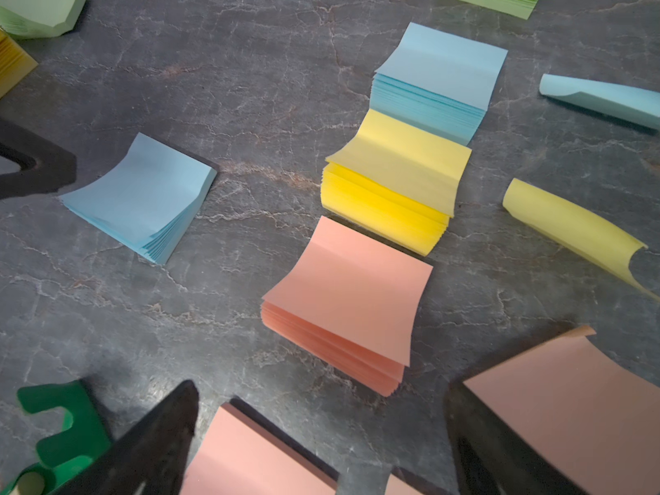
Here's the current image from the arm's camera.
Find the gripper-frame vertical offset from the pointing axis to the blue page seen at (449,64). up: 0.105 metres
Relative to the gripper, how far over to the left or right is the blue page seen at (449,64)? right: 0.094 metres
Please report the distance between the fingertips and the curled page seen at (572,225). around 0.183 metres
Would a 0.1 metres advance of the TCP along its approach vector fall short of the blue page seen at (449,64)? yes
